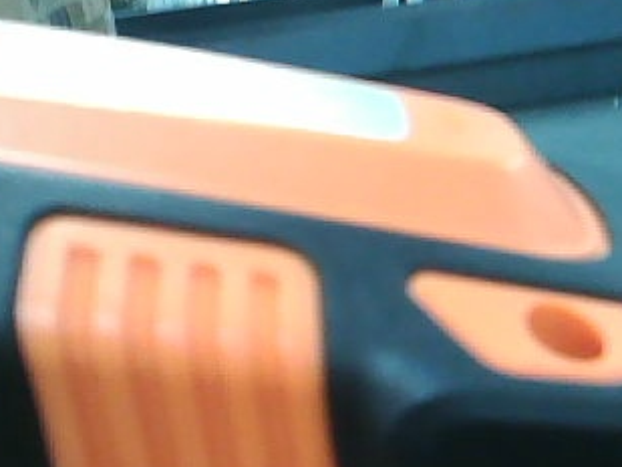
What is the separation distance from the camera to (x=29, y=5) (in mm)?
763

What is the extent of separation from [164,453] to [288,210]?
0.064 ft

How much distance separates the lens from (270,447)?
6.6cm

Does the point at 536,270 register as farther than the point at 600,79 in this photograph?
No

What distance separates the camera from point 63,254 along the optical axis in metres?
0.07

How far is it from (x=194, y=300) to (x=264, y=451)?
0.01 meters

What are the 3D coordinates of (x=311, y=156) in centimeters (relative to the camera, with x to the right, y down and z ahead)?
(0.0, -0.6, 8.0)

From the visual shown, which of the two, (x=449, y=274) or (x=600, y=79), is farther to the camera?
(x=600, y=79)

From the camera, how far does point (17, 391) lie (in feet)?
0.21

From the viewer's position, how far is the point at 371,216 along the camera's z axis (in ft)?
0.25

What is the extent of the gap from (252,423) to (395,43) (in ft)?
2.14

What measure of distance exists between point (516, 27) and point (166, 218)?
651 mm

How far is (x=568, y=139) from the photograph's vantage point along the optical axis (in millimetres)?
629

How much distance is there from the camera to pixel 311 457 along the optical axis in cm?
6.7

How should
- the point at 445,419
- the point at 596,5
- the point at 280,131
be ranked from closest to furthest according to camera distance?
the point at 445,419
the point at 280,131
the point at 596,5

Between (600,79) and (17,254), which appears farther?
(600,79)

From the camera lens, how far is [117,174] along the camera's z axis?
73mm

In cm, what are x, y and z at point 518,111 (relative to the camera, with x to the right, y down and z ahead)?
(14.6, -8.6, 69.9)

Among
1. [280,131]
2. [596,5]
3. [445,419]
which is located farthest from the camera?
[596,5]

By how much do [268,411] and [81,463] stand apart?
13mm

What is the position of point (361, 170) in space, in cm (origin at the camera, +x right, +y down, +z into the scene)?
(0.4, -0.5, 8.0)

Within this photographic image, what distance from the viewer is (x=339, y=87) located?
9.9 cm
